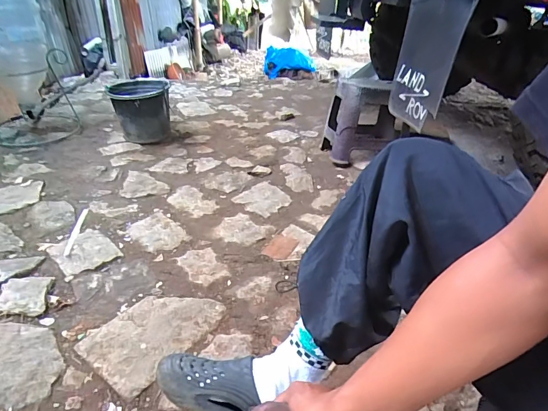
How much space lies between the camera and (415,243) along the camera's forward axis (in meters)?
0.438

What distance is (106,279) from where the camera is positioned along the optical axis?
0.917 metres

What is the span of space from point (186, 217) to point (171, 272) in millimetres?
250

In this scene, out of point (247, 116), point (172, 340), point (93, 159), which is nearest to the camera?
point (172, 340)

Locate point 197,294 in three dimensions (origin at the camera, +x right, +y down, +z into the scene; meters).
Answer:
(-0.186, 0.218, 0.910)

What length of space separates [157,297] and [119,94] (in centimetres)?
85.3

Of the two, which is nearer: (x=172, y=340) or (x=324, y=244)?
(x=324, y=244)

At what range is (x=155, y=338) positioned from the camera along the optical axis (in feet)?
2.507

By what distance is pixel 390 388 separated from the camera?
37.7cm

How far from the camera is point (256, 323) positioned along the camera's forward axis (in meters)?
0.847

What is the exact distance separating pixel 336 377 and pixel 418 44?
0.971m

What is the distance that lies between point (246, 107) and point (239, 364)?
1701 millimetres

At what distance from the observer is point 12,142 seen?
57.83 inches

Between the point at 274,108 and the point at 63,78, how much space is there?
1.303m

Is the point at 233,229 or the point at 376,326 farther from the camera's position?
the point at 233,229

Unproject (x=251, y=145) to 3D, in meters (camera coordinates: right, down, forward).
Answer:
(-0.102, -0.269, 1.663)

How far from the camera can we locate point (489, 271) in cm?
33.4

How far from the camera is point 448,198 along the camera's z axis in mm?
452

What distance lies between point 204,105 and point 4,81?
923mm

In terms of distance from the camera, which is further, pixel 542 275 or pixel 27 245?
pixel 27 245

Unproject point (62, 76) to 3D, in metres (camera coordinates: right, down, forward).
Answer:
(-1.289, -0.783, 2.271)

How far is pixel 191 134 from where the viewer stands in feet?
5.602

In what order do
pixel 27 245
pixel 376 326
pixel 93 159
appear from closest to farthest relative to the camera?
1. pixel 376 326
2. pixel 27 245
3. pixel 93 159
